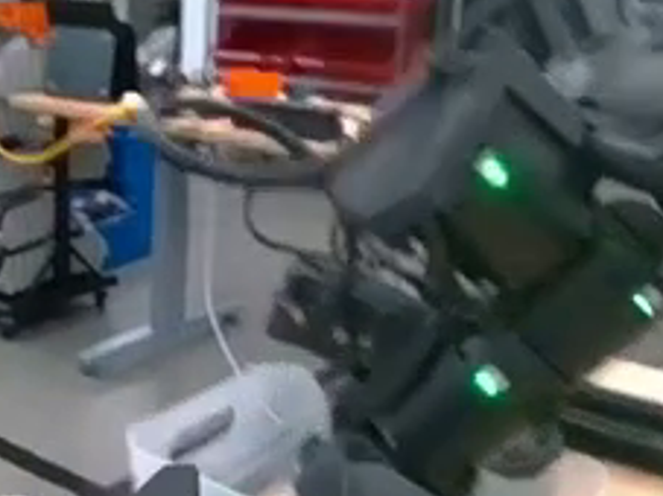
Which of point [217, 299] and point [392, 170] is at the greater distance from the camera? Answer: point [217, 299]
Which of point [407, 322] and point [59, 354] is at the greater distance from the camera? Answer: point [59, 354]
Taking depth into account, what's the distance between point [372, 144] and point [217, 299], in m? No need to be exact. Number only. Answer: 3.10
Tell me the distance from the viewpoint to point [588, 91]. Give it in m. No need to be exact. Number only. Answer: 0.38
camera to point [518, 369] distance pls
Give it in m. No need to be exact. Number only. Answer: 0.35
Where along the depth axis is point [372, 144], counting from the camera, in m? No need to be exact. Number only. Answer: 0.34
